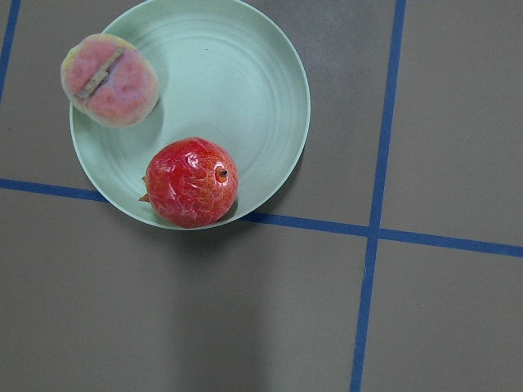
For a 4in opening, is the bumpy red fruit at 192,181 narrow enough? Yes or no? yes
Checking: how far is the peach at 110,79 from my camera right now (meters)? I'd estimate 0.319m.
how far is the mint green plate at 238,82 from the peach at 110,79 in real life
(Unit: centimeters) Somewhere around 12.4cm.
